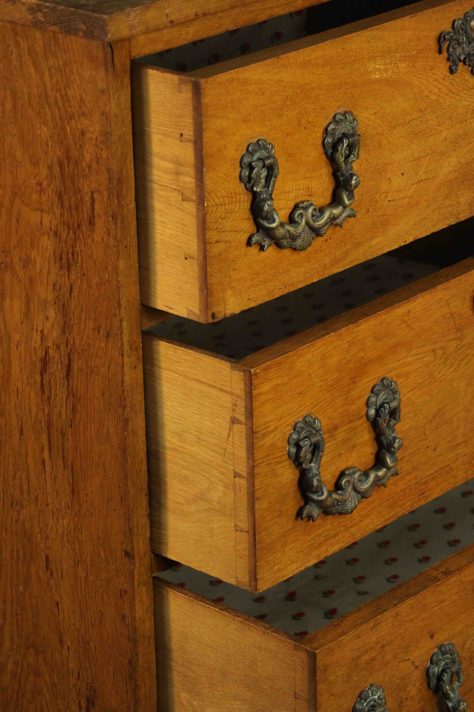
(1) How long is it, the bronze drawer handle at (x=350, y=477)? Tell me briefly.
Solution: A ruler laid along the bronze drawer handle at (x=350, y=477) would read about 0.13 m.
